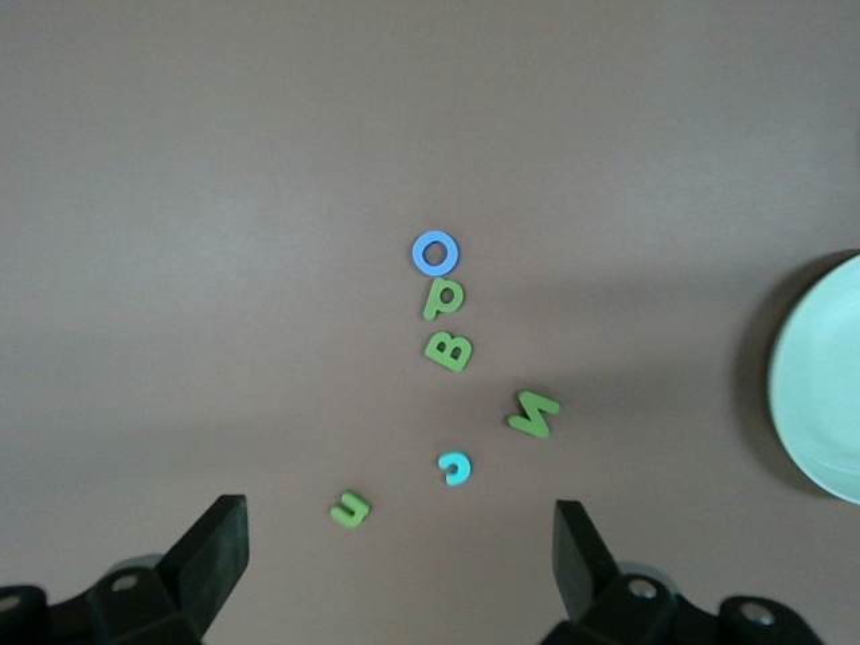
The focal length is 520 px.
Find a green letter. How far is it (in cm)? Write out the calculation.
Position in the image: (449, 350)
Opposite edges: (430, 340), (468, 359)
Size in the image = √((468 - 430)² + (359 - 340)²) = 42 px
True size ≈ 3.2 cm
Distance from the camera = focal length · true size / size in the image = 520 · 3.2 / 42 = 39.6 cm
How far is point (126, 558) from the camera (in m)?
0.41
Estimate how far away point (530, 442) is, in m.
0.41
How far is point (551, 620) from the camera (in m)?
0.42
